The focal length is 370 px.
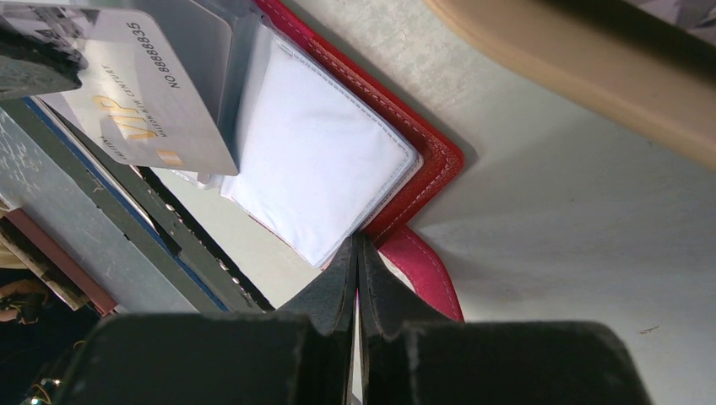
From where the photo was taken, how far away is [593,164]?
0.294ft

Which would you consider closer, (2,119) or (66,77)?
(66,77)

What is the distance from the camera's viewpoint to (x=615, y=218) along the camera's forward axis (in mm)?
94

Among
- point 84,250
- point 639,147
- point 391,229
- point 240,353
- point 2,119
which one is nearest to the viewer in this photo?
point 240,353

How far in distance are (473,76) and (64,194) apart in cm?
41.2

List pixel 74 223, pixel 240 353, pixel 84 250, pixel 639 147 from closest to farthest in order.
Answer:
pixel 240 353 → pixel 639 147 → pixel 74 223 → pixel 84 250

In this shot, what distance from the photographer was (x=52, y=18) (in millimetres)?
85

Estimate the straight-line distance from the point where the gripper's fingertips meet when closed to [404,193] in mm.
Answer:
39

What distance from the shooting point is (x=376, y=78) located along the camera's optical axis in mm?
107

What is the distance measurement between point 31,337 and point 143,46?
1022 millimetres

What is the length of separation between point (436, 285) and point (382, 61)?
8.3 centimetres

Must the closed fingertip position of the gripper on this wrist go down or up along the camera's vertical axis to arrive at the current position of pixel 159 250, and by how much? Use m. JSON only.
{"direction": "down", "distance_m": 0.022}

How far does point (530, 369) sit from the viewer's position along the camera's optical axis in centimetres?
3.1

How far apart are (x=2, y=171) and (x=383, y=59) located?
557mm

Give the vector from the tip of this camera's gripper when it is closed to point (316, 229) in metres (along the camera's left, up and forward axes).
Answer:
(0.017, 0.006, 0.002)

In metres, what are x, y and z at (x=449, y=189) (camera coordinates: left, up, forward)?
(-0.028, 0.004, 0.117)

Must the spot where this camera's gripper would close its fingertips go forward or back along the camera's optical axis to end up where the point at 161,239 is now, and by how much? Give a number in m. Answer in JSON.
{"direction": "forward", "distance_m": 0.132}

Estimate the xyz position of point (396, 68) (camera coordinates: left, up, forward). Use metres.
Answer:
(-0.010, 0.037, 0.102)

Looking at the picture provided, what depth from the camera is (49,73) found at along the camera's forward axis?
0.311 feet

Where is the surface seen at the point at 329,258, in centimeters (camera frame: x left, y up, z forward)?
(1.4, -2.5, 16.0)

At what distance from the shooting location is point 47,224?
1.615ft

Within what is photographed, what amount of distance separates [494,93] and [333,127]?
49 mm

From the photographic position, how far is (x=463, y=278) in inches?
5.42

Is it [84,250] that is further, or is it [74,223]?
[84,250]

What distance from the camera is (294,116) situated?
120mm

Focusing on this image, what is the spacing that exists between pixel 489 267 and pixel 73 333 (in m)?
1.046

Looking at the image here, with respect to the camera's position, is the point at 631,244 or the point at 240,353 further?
the point at 631,244
